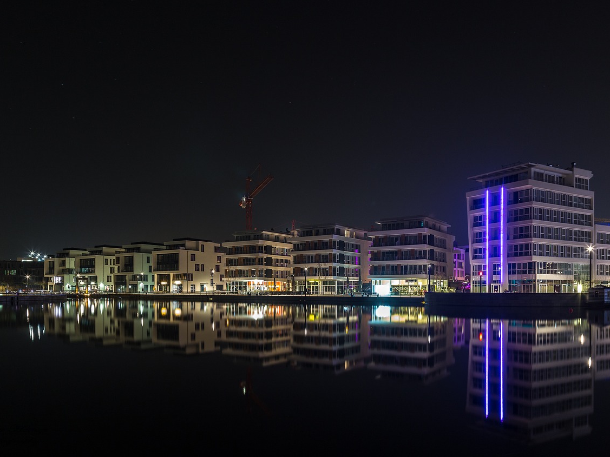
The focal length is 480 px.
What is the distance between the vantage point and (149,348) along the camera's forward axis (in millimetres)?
25105

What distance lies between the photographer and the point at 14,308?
7307 centimetres

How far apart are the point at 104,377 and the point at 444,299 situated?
170 ft

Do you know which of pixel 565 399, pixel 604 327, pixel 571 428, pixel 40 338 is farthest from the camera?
pixel 604 327

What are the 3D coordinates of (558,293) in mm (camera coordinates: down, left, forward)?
(7446, -28785, 54621)

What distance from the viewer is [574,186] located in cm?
7408

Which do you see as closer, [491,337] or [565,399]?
[565,399]

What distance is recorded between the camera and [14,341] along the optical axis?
29138mm

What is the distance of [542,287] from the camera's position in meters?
68.3

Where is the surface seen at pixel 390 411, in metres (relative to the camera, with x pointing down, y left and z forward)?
(4.91, -2.29, 12.92)

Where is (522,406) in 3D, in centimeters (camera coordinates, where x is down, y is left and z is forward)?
(499, -608, 1343)

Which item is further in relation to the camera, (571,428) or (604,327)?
(604,327)

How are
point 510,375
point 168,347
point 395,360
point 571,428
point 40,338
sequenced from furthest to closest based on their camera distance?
point 40,338 > point 168,347 > point 395,360 > point 510,375 > point 571,428

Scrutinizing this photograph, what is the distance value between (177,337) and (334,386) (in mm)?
16368

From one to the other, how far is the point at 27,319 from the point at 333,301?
40.3m

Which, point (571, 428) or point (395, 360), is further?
point (395, 360)

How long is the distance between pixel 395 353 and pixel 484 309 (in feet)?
129

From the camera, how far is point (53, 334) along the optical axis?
32.6 meters

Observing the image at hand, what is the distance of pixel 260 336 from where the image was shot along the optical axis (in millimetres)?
29558

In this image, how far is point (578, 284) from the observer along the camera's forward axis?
71.0 m

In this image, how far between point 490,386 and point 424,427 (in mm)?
5327

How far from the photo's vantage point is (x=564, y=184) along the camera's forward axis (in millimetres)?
74597

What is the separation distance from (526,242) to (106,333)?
191 ft
